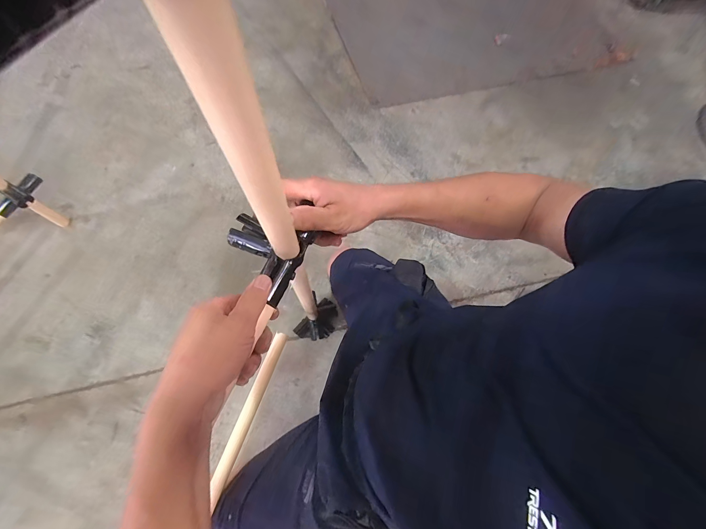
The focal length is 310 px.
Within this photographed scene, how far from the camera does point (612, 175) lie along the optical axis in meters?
1.254

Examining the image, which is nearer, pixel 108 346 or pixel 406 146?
pixel 108 346

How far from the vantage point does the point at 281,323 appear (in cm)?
86.0

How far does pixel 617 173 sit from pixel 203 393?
63.67 inches

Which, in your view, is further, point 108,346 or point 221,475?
point 108,346

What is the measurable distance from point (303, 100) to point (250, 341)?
1176 millimetres

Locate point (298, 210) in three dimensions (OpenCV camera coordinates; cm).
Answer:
(-5.9, -6.0, 34.3)

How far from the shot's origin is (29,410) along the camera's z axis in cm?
78.8

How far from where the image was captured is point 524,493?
185 mm

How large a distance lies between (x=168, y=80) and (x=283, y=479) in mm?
1456

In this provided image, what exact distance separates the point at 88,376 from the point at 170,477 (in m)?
0.851

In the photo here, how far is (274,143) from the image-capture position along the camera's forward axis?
43.21 inches

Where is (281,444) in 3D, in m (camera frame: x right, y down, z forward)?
(-0.137, 0.345, 0.597)

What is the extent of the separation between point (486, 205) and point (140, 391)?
0.918m

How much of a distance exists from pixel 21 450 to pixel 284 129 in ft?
3.798

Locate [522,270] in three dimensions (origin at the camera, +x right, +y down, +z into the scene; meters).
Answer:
(0.537, 0.018, 0.987)

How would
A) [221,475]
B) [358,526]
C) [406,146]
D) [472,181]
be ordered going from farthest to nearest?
1. [406,146]
2. [221,475]
3. [358,526]
4. [472,181]

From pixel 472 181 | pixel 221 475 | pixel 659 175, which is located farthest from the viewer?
pixel 659 175

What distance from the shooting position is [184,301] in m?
0.899

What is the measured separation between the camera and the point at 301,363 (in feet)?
2.760

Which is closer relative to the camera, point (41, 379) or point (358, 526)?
point (358, 526)

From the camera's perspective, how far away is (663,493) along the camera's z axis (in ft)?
0.472

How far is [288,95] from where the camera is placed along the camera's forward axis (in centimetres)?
120.3
